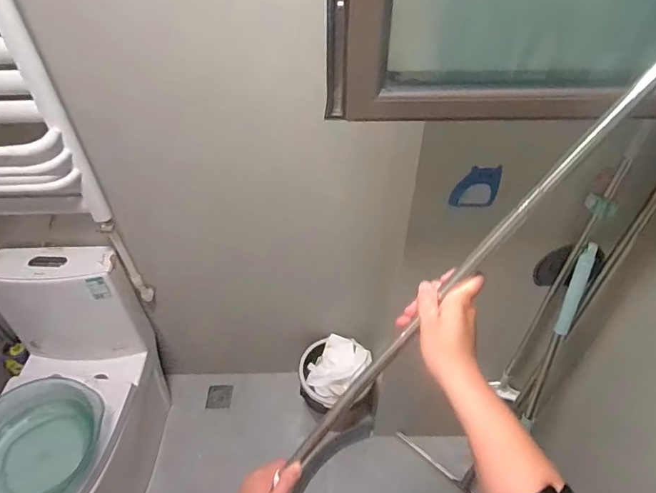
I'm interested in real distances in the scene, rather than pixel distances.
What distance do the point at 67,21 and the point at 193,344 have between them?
110.8cm

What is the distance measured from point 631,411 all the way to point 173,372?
1.424 metres

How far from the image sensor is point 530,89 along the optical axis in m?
0.564

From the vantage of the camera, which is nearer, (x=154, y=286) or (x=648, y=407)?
(x=648, y=407)

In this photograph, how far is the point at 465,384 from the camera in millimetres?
452

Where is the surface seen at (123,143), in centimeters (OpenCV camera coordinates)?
(-50.4, -25.3, 108.5)

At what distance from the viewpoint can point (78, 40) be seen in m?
0.872

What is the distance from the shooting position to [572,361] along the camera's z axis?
1.293m

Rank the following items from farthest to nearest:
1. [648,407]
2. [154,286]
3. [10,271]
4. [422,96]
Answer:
[154,286], [10,271], [648,407], [422,96]

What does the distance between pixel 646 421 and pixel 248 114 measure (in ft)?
4.164

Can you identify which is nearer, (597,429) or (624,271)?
(624,271)

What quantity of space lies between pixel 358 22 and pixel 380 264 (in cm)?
107.1

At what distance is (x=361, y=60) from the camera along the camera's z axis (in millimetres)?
531

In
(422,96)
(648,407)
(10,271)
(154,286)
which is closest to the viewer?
(422,96)

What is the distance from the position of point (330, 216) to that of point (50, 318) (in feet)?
3.009

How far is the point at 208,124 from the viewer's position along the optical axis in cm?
120.7

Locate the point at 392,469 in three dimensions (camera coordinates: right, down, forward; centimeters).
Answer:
(21.3, 73.5, 145.8)

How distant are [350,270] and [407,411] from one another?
52.5 centimetres

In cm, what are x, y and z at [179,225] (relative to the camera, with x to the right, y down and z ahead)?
(-45.9, -6.5, 135.8)

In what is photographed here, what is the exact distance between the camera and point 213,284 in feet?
5.013

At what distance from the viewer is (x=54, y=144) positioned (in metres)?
0.934

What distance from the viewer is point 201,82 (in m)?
1.123
